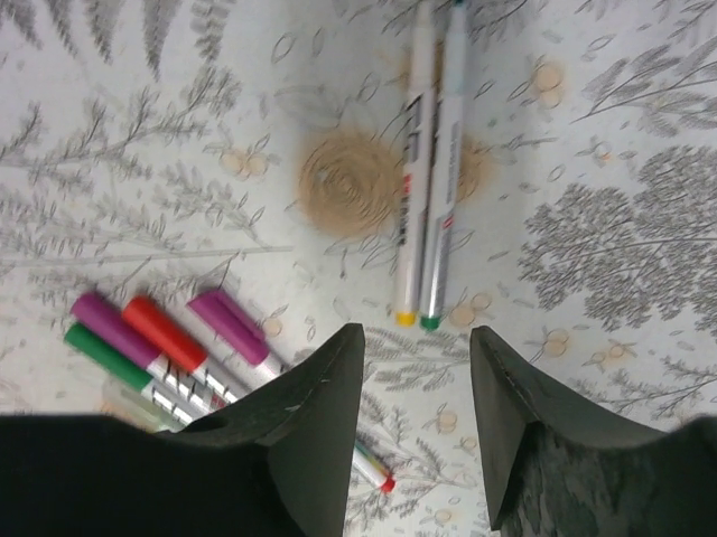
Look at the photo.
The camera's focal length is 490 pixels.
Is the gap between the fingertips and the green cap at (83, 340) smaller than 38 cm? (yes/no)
yes
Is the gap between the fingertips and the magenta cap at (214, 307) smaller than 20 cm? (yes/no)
yes
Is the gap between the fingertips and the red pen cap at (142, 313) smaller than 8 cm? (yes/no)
no
